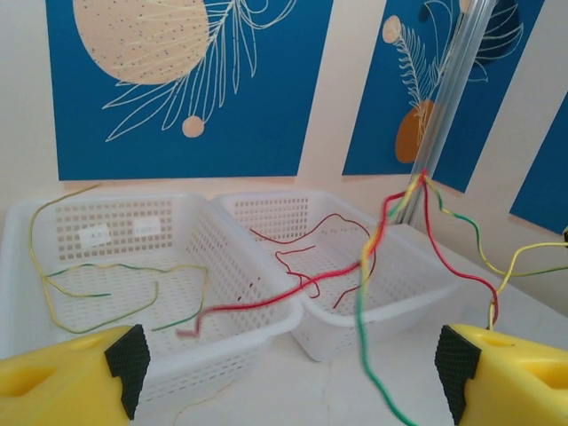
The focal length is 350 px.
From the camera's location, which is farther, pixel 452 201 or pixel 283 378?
pixel 452 201

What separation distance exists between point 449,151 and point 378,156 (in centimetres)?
19.9

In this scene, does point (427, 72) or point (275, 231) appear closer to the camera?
point (275, 231)

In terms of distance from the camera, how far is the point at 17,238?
39.0cm

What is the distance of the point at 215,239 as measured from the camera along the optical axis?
1.704ft

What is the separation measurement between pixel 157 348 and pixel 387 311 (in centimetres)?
26.8

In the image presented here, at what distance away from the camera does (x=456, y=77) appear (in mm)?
823

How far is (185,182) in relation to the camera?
0.59 meters

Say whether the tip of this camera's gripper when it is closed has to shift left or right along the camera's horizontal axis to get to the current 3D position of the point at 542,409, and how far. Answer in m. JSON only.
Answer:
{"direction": "right", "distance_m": 0.041}

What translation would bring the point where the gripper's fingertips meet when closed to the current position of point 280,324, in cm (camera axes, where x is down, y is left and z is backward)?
(7.3, 0.5, -24.4)

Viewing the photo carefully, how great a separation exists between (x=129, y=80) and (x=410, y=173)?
0.71 meters

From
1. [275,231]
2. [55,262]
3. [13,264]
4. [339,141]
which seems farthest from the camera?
[339,141]

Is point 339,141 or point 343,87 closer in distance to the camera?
point 343,87

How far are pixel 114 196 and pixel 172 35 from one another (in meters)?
0.25

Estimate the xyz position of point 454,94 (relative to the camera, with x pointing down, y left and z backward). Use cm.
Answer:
(-28.5, -41.2, -83.7)

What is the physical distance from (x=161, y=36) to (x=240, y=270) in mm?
341

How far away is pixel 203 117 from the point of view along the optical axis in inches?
22.17

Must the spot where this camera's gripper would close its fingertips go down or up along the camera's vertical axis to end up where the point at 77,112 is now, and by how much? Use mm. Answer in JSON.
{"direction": "up", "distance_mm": 170}

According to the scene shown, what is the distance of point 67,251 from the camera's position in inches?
19.85

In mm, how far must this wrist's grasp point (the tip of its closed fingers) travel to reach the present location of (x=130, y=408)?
43

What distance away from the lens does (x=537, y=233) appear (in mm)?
722

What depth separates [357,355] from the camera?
18.25 inches

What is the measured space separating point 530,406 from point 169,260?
0.56 m

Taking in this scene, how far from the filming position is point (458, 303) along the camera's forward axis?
0.63 m

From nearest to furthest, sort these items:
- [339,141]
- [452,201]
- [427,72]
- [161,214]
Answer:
[161,214], [339,141], [427,72], [452,201]

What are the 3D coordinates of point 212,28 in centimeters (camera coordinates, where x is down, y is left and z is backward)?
(-27.2, 10.7, -51.3)

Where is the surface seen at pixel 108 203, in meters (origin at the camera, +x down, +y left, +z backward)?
(-0.013, 0.265, -0.523)
